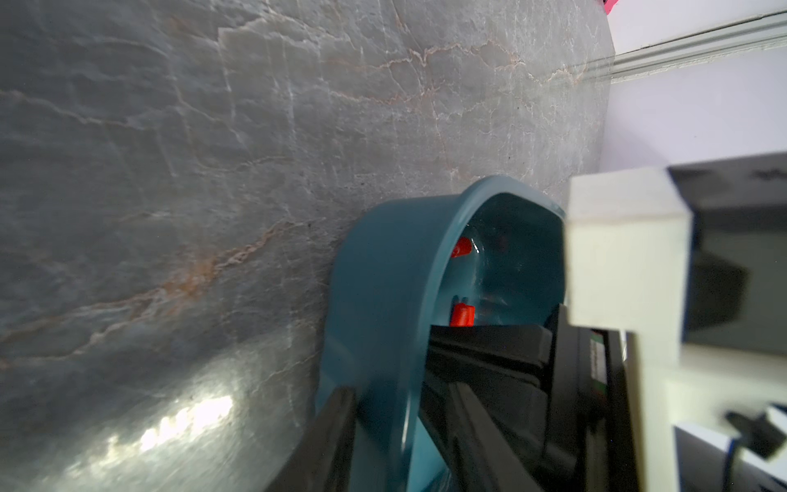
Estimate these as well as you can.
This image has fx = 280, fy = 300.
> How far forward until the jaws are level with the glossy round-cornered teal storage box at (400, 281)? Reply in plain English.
Measured along the approach axis, the fingertips are short of the glossy round-cornered teal storage box at (400, 281) by 14mm.
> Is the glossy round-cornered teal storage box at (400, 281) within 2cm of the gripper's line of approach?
No
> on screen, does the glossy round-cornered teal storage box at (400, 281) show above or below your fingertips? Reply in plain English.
The glossy round-cornered teal storage box at (400, 281) appears above the fingertips in the picture.
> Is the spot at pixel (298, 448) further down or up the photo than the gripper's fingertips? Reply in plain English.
The spot at pixel (298, 448) is further down in the photo.
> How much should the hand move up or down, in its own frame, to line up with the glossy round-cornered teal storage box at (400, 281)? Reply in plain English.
The TCP, moving up or down in the gripper's own frame to center on the glossy round-cornered teal storage box at (400, 281), needs to go 36mm up.
